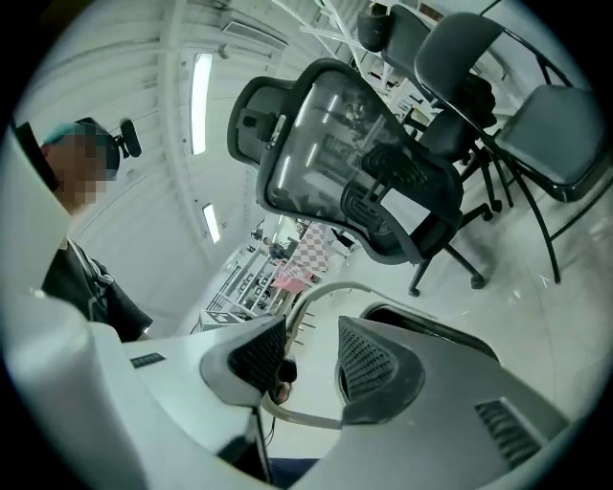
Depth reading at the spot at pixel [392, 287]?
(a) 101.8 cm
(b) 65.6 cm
a
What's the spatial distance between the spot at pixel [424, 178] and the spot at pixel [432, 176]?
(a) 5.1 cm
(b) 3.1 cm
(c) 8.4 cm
b
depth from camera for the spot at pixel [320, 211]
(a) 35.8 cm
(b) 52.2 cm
b
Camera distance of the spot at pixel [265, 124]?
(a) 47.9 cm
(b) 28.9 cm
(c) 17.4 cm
b
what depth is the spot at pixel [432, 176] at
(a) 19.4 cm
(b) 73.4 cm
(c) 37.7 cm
c
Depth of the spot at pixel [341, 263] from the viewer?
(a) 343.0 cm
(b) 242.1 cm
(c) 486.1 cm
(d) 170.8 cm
b
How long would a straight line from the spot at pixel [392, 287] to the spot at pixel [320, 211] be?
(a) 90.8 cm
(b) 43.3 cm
a
